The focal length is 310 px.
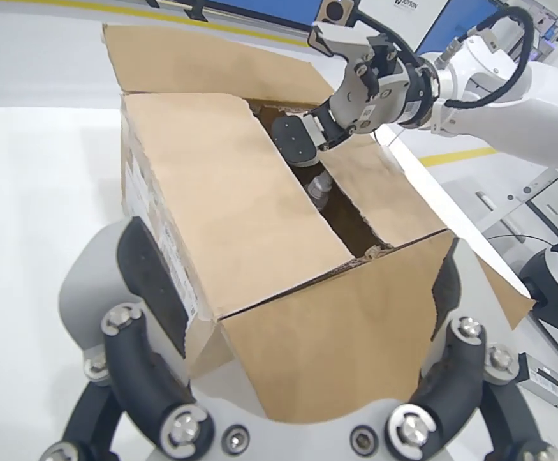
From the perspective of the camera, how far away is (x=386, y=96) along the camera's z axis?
26.3 cm

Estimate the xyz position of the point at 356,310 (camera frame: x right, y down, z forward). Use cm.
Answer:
(5.9, 6.1, 23.0)

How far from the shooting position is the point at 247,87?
36.8cm

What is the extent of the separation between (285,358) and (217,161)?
0.173 meters

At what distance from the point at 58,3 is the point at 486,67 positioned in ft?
7.618

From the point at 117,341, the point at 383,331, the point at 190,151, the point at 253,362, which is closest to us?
the point at 117,341

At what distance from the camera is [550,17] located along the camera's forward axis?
4103 mm

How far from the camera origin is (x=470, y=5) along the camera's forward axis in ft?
10.809

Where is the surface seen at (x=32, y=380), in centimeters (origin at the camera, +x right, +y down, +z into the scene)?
(-21.8, 13.3, 27.2)

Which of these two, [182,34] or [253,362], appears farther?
[182,34]

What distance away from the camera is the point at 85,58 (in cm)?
151.1

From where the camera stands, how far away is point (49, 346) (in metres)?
0.292

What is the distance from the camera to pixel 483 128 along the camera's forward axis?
298mm

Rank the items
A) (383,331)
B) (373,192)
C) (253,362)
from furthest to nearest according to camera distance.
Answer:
(373,192), (383,331), (253,362)

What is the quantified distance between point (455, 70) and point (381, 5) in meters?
3.436

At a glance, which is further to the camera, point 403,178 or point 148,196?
point 403,178

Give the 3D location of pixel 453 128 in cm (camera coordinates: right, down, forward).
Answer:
(18.3, -10.7, 30.5)

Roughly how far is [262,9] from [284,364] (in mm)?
2933

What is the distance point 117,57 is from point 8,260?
236 millimetres

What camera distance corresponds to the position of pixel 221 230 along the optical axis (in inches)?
9.23

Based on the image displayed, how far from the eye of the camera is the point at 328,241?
0.263m

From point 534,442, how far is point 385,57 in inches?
9.91
